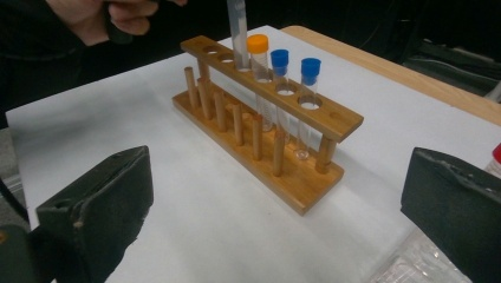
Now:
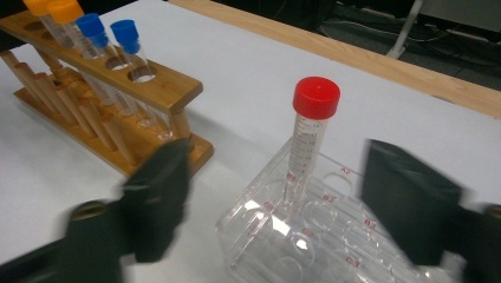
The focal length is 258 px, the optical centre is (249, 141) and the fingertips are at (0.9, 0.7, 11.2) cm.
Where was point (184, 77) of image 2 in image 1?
[348, 111]
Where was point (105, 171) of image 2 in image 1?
[246, 176]
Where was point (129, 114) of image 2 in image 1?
[267, 130]
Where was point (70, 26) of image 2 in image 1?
[255, 56]
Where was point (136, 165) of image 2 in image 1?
[279, 176]
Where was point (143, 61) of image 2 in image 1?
[312, 92]
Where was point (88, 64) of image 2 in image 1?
[261, 86]
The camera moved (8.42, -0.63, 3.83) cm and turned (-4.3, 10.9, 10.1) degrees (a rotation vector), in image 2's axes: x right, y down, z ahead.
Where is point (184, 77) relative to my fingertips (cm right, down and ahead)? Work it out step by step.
Match in image 1: (348, 111)
Lens distortion: small
Corrected for the turn = (348, 111) rotated by (4.3, -10.9, -10.1) degrees = (288, 81)
Disparity in x = 288 - 184 = 104 px
Pixels from centre = 288 - 249 = 39 px
Depth = (focal length * move right - pixels from centre * move ahead) / disparity = (258 * 8.42 - 39 * 3.83) / 104 = (2172.36 - 149.37) / 104 = 2022.99 / 104 = 19.5 cm
Right of the camera = (x - centre x) * depth / focal length = (184 - 249) * 19.5 / 258 = -4.9 cm
Down from the camera = (y - centre y) * depth / focal length = (77 - 141) * 19.5 / 258 = -4.8 cm
Offset = (right, down, depth) - fingertips = (-4.9, -4.8, 19.5) - (0.9, 0.7, 11.2) = (-5.8, -5.5, 8.3) cm
Is that point where the fingertips would close? no
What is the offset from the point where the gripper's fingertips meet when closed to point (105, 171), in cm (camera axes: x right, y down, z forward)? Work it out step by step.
Match in image 1: (246, 176)
Lens distortion: small
Corrected for the turn = (246, 176) rotated by (4.3, -10.9, -10.1) degrees = (201, 161)
Disparity in x = 201 - 105 = 96 px
Pixels from centre = 201 - 249 = -48 px
Depth = (focal length * move right - pixels from centre * move ahead) / disparity = (258 * 8.42 - (-48) * 3.83) / 96 = (2172.36 - (-183.84)) / 96 = 2356.2 / 96 = 24.5 cm
Right of the camera = (x - centre x) * depth / focal length = (105 - 249) * 24.5 / 258 = -13.7 cm
Down from the camera = (y - centre y) * depth / focal length = (171 - 141) * 24.5 / 258 = 2.8 cm
Offset = (right, down, depth) - fingertips = (-13.7, 2.8, 24.5) - (0.9, 0.7, 11.2) = (-14.6, 2.1, 13.3) cm
Is that point where the fingertips would close? no
